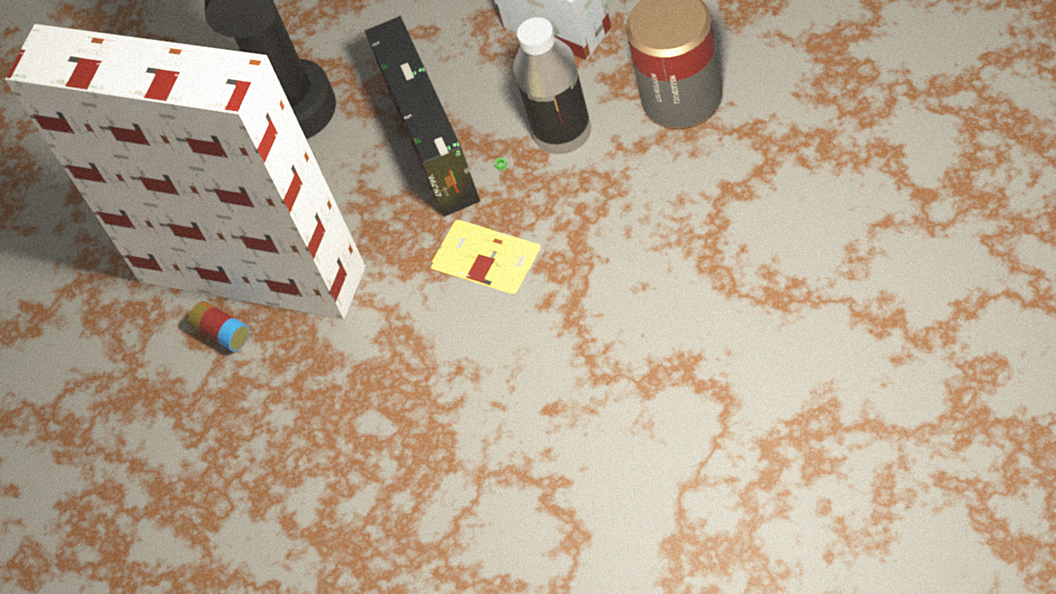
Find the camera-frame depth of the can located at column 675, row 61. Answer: Approx. 1.62 m
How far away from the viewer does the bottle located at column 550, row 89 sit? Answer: Approx. 1.63 m
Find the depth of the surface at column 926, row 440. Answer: Approx. 1.49 m
